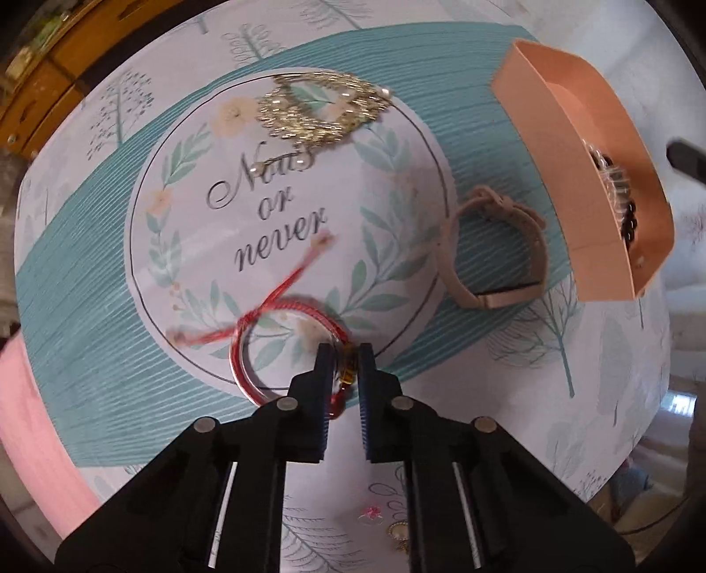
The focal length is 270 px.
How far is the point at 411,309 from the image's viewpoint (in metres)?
0.13

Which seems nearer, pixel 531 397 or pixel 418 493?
pixel 418 493

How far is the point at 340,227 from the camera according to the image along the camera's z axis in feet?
0.44

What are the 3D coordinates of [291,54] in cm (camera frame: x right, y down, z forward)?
(-3.9, -15.9, 14.3)

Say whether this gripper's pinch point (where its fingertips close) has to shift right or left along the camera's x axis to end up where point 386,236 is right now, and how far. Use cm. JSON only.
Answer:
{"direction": "right", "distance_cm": 2.1}

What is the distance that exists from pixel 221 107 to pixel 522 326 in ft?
0.76

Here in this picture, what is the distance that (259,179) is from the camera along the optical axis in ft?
0.44

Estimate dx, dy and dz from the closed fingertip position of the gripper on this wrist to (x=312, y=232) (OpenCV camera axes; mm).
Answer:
(-16, -57, 3)

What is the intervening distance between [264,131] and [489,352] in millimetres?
179

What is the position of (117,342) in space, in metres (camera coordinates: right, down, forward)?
(-0.151, 0.043, 0.127)

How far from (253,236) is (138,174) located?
10.7 cm

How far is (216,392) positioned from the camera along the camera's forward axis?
0.415 ft

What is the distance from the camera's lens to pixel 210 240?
0.13 meters

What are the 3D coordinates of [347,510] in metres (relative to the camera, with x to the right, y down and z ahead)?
(0.001, 0.145, 0.121)

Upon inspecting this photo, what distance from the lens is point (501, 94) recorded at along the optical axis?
13.6 centimetres

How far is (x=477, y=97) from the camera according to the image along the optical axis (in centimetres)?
14.1

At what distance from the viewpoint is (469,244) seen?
0.13 metres

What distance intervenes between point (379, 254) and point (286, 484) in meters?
0.14

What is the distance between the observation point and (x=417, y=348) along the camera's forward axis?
0.13m

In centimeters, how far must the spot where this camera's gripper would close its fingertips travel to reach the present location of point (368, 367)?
3.0

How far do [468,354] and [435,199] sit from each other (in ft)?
0.28

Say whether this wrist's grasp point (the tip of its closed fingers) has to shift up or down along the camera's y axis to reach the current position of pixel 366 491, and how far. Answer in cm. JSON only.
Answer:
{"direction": "down", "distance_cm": 9.2}

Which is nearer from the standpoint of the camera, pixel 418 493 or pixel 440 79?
pixel 418 493

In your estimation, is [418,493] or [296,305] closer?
[418,493]

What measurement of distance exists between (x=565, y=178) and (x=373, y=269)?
133mm
